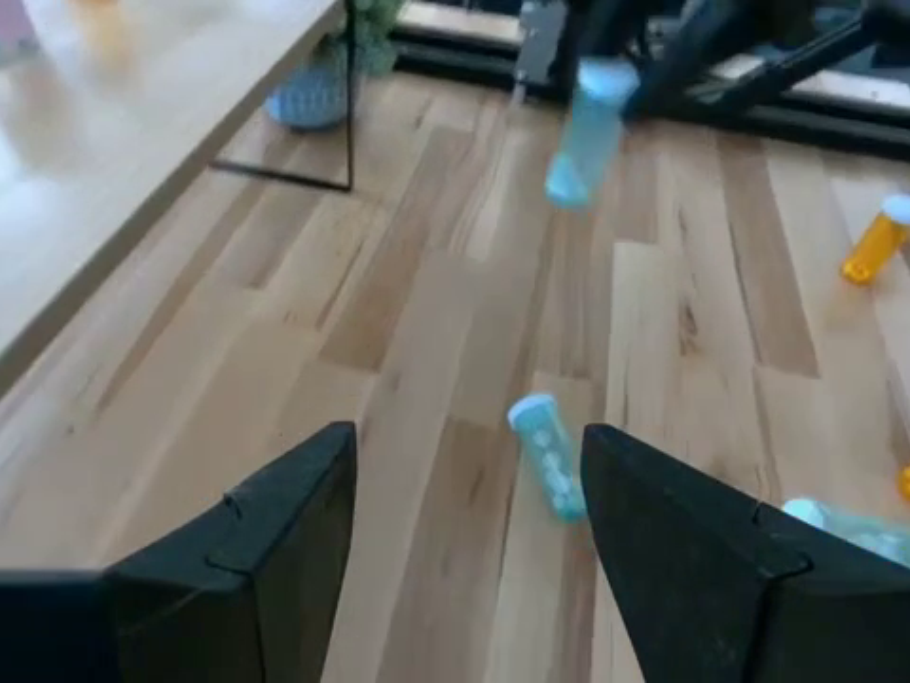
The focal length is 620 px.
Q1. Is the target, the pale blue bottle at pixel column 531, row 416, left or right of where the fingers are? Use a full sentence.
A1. To line up with the pale blue bottle at pixel column 531, row 416, the gripper must shift right.

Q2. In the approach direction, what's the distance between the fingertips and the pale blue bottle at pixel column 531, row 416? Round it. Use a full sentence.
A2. Counting only the direction the gripper points, the pale blue bottle at pixel column 531, row 416 is ahead of the jaw tips by 20 centimetres.

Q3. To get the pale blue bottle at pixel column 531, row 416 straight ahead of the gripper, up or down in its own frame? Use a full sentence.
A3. For pointing at the pale blue bottle at pixel column 531, row 416, the required vertical shift in the gripper's frame is down.

